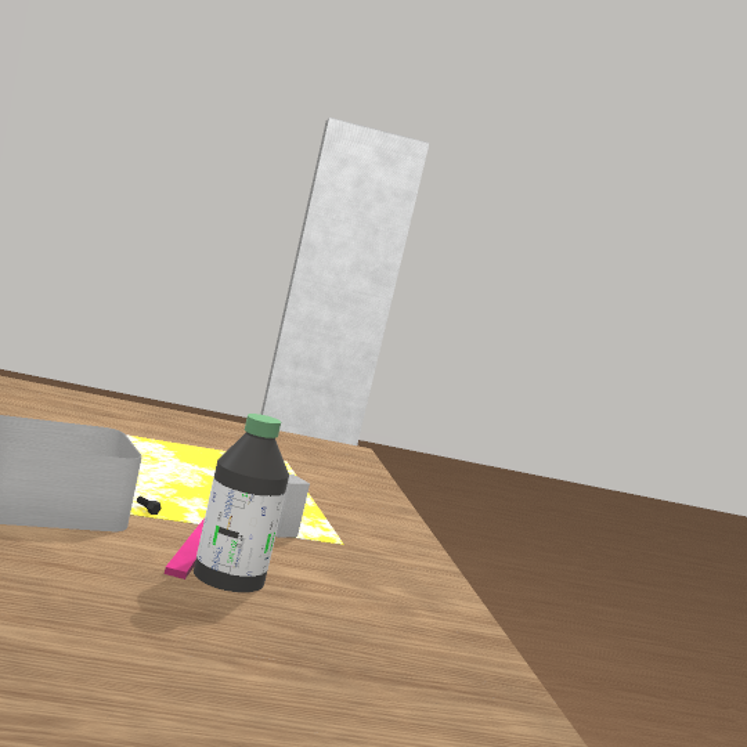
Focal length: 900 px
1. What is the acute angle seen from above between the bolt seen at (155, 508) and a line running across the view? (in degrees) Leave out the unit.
37
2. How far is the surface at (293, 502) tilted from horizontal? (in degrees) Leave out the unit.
89
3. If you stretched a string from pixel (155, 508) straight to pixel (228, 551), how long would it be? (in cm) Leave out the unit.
17.6
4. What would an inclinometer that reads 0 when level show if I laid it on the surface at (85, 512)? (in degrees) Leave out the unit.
90
